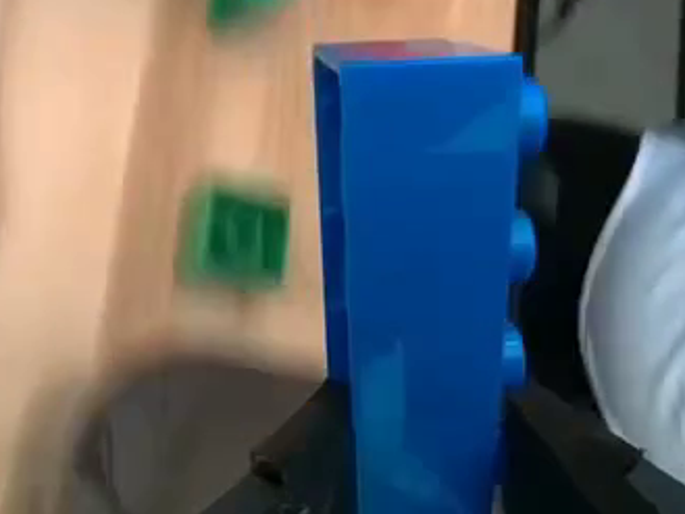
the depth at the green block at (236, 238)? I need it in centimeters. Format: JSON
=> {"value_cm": 23.9}
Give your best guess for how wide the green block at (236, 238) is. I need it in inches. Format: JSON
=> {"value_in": 1.4}
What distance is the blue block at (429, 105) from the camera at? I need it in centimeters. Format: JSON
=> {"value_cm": 7.3}
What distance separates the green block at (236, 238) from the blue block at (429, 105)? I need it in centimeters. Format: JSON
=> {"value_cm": 17.3}
